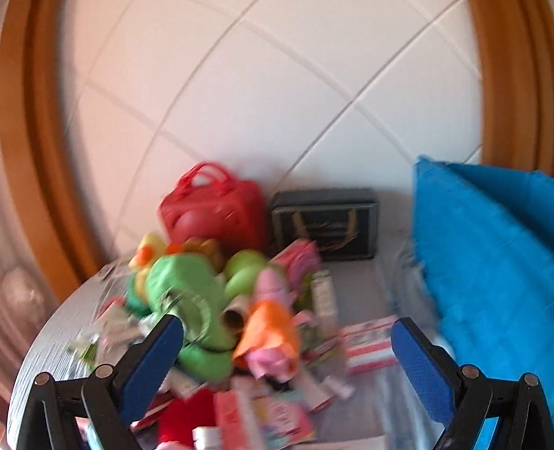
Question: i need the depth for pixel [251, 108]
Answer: Close to 723 millimetres.

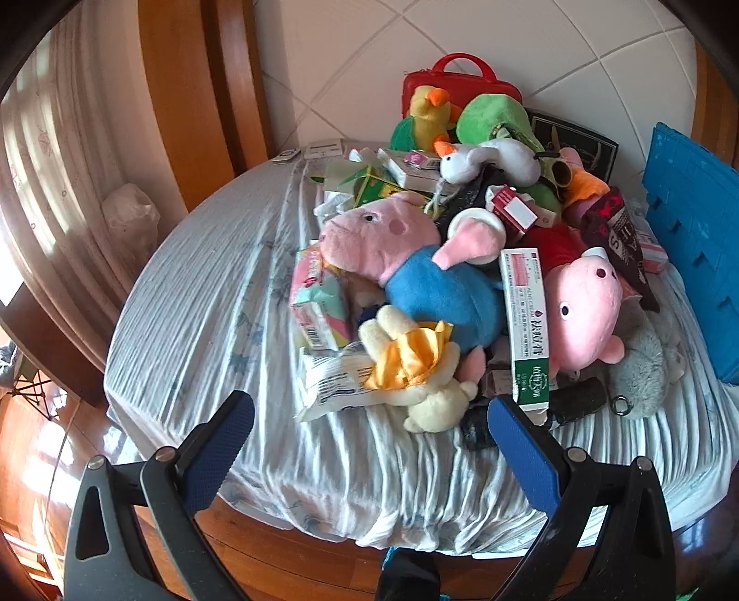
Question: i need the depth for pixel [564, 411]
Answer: Close to 205 millimetres.

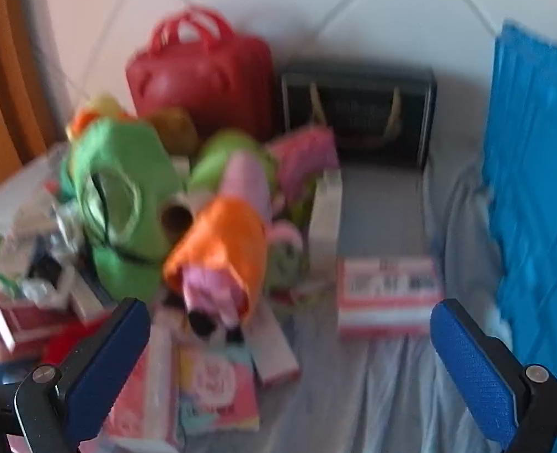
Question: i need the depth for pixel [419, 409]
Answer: Close to 302 millimetres.

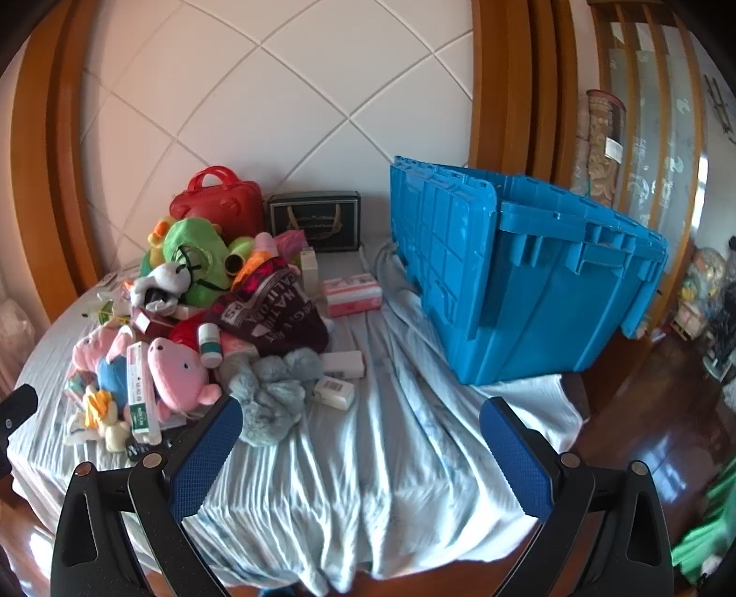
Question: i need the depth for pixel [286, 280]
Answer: Close to 531 millimetres.

